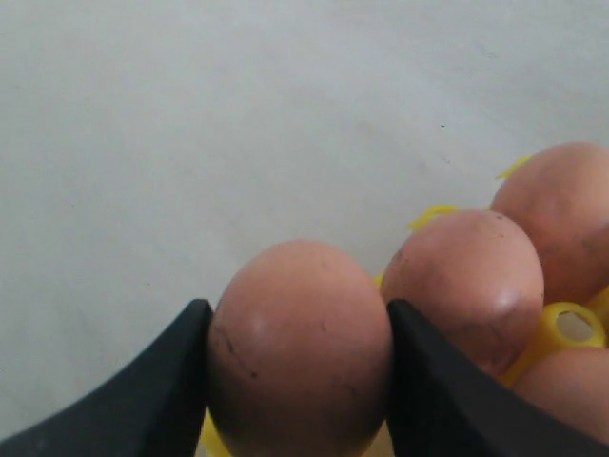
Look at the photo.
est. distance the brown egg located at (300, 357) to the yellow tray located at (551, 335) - 74 mm
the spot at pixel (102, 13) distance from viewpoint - 353 mm
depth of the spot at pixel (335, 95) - 280 mm
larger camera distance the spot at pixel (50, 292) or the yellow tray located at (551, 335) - the spot at pixel (50, 292)
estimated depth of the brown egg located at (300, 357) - 87 mm
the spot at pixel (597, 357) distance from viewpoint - 104 mm
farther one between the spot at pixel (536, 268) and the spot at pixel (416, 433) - the spot at pixel (536, 268)
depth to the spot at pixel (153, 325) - 190 mm
